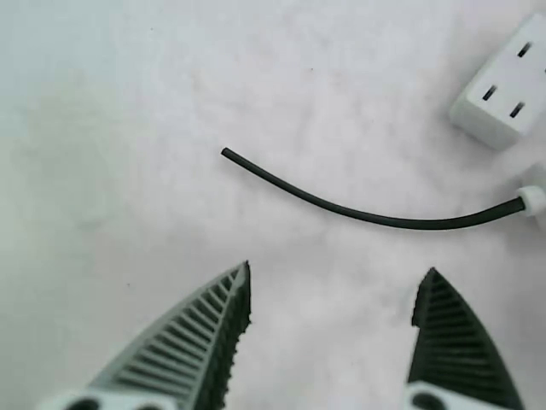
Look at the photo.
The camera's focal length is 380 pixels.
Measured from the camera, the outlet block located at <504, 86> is 154 mm away.
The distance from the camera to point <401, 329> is 157 mm.
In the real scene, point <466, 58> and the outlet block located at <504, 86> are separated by 24 mm, point to point.
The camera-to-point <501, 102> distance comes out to 153 mm.
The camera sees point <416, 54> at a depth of 172 mm.
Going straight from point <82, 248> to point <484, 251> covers 175 mm.
